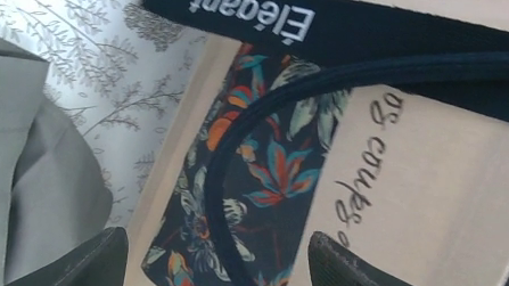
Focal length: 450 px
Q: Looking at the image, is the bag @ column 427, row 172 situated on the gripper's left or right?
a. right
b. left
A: a. right
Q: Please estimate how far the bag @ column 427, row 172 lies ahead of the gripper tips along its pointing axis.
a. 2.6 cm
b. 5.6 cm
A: b. 5.6 cm
